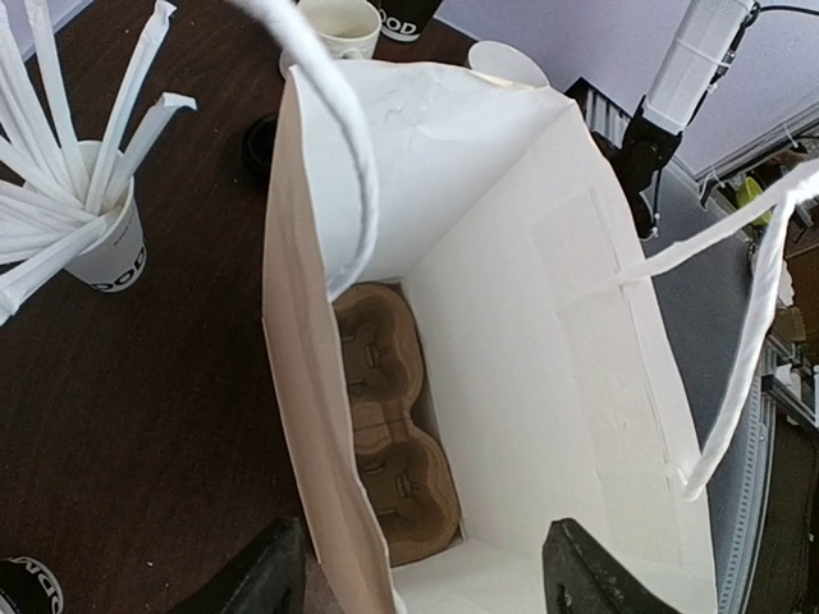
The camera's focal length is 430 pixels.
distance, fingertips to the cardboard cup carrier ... 227 millimeters.
